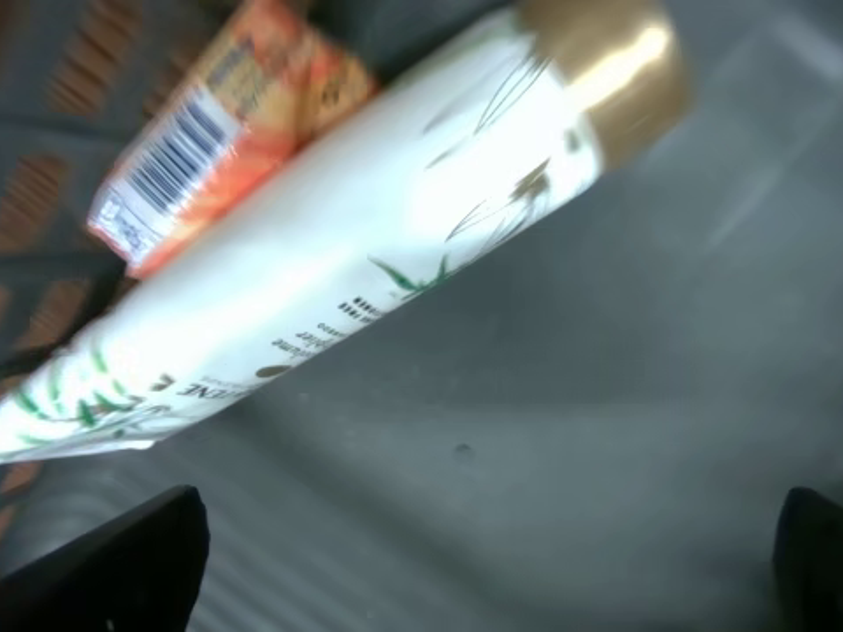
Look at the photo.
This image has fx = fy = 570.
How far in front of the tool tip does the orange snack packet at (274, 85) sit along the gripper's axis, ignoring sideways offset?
Roughly 0.072 metres.
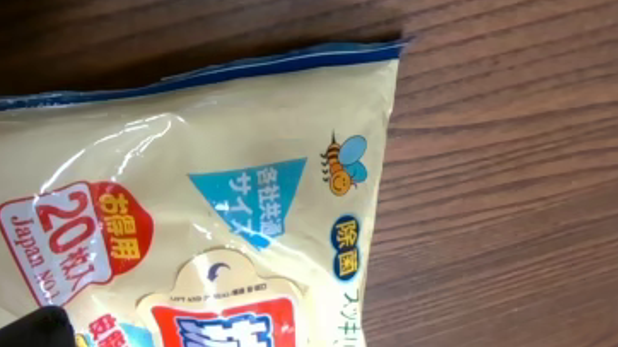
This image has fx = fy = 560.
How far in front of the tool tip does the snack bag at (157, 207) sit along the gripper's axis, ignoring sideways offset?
Roughly 0.051 metres.
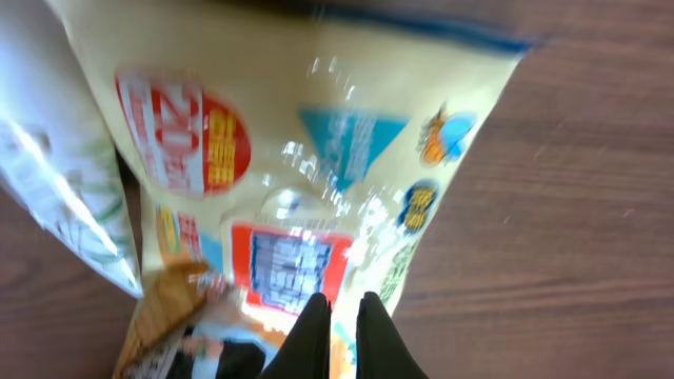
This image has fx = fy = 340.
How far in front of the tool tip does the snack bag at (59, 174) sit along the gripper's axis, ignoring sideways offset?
Roughly 0.019 metres.
